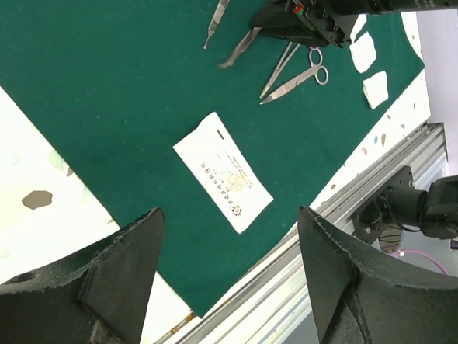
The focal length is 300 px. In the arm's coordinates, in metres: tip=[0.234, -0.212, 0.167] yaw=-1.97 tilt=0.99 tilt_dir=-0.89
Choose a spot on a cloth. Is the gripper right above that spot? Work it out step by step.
Cloth: pixel (100, 57)
Going straight down, the gripper lands at: (134, 184)
Offset right in the image ≈ -0.029 m
Offset up in the image ≈ 0.108 m
Image right, in the arm's axes = (cos(yaw), sin(yaw)) = (cos(-1.97), sin(-1.97)) = (-0.389, -0.921)
Image up, in the arm's axes = (-sin(yaw), cos(yaw)) = (0.921, -0.389)
Move = offset right * image right + offset up * image up = -0.029 * (-0.389, -0.921) + 0.108 * (0.921, -0.389) = (0.111, -0.015) m
Target = tip + move = (0.234, -0.212) + (0.111, -0.015) = (0.345, -0.227) m
Length of the move = sqrt(0.111^2 + (-0.015)^2) = 0.112 m
Lined up (within 0.02 m)? 0.112 >= 0.02, so no
